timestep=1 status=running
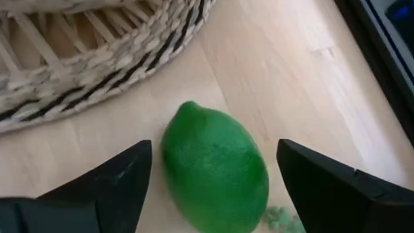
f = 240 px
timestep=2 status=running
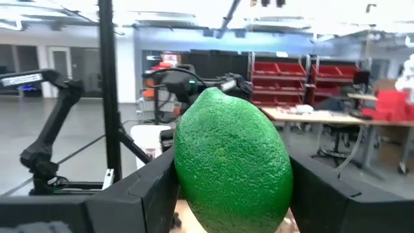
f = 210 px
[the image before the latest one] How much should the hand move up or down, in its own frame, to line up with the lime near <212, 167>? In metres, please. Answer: down 0.004
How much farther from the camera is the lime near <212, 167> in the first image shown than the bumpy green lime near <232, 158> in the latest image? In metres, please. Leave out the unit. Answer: 0.026
